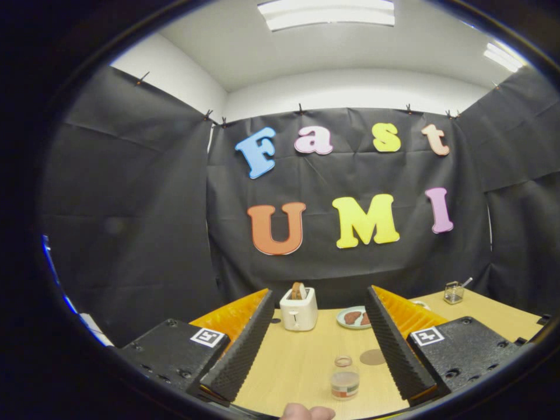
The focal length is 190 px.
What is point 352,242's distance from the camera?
2.959ft

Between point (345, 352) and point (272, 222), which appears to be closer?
point (345, 352)

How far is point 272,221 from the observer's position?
3.377 feet

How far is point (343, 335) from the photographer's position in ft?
1.719

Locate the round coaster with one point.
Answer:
(373, 357)

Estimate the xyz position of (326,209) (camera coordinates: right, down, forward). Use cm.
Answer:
(24.1, -0.6, 98.1)

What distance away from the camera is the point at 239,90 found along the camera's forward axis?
1.752 m

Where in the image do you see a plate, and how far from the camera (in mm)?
(353, 318), 618 mm

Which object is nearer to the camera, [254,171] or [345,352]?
[345,352]

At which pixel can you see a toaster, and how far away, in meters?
(298, 309), 0.615 meters

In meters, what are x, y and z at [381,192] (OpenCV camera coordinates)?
(0.546, -0.118, 0.936)

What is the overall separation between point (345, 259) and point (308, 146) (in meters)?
0.778

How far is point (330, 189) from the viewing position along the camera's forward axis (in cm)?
100.6

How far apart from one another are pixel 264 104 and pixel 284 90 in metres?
0.249

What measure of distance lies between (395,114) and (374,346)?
1.554 meters

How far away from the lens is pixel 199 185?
1.058 metres

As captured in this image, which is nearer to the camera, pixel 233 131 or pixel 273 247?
pixel 273 247

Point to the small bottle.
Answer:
(345, 378)

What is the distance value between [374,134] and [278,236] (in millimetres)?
934

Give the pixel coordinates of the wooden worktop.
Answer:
(296,361)

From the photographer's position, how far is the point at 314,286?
0.889 metres

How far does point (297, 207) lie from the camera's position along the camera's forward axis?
1.017m
